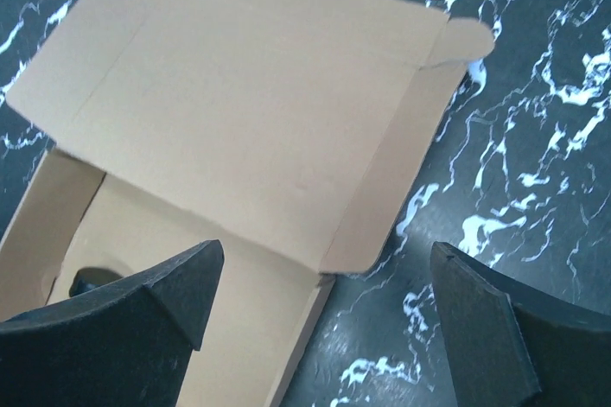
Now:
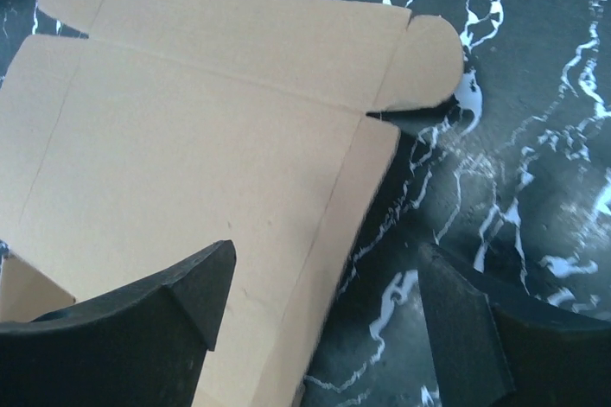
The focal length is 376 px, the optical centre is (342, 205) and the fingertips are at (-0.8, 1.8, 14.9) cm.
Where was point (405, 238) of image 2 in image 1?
[429, 163]
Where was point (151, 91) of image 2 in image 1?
[238, 29]
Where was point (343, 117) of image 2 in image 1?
[403, 69]
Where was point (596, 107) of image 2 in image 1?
[550, 88]
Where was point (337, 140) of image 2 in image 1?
[399, 82]
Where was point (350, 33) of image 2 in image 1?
[408, 20]
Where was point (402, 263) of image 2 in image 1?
[425, 179]
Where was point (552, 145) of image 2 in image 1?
[525, 107]
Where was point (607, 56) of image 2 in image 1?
[557, 61]
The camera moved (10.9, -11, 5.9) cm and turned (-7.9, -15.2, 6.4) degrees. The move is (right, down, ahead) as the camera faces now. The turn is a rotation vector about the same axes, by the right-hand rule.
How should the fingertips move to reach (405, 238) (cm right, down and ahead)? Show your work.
In image 1: (429, 163)
Lens distortion: small
With the camera's turn undone = (429, 163) rotated by (7.9, 15.2, -6.4) degrees = (539, 85)
Disparity in y = 85 − 238 = -153 px
Pixels from centre = 85 − 205 = -120 px
Depth = (focal length × move down − pixels from centre × move ahead) ÷ disparity = (376 × (-11) − (-120) × 5.9) ÷ (-153) = (-4136 − (-708)) ÷ (-153) = -3428 ÷ (-153) = 22.4 cm
Right of the camera = (x − centre x) × depth ÷ focal length = (405 − 342) × 22.4 ÷ 376 = 3.8 cm
Down from the camera = (y − centre y) × depth ÷ focal length = (238 − 205) × 22.4 ÷ 376 = 2.0 cm
From the fingertips = (right, down, depth) − fingertips = (3.8, 2.0, 22.4) − (-0.8, 1.8, 14.9) = (4.6, 0.2, 7.5) cm
Between the fingers? no
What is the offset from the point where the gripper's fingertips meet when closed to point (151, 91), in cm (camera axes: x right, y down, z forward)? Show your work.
In image 1: (238, 29)
Lens distortion: small
With the camera's turn undone = (238, 29) rotated by (7.9, 15.2, -6.4) degrees = (314, -21)
Disparity in x = 314 − 151 = 163 px
Pixels from centre = 314 − 342 = -28 px
Depth = (focal length × move right − pixels from centre × move ahead) ÷ disparity = (376 × 10.9 − (-28) × 5.9) ÷ 163 = (4098.4 − (-165.2)) ÷ 163 = 4263.6 ÷ 163 = 26.2 cm
Right of the camera ≈ -13.5 cm
Down from the camera ≈ -8.0 cm
From the fingertips = (right, down, depth) − fingertips = (-13.5, -8.0, 26.2) − (-0.8, 1.8, 14.9) = (-12.7, -9.8, 11.3) cm
Between the fingers? no
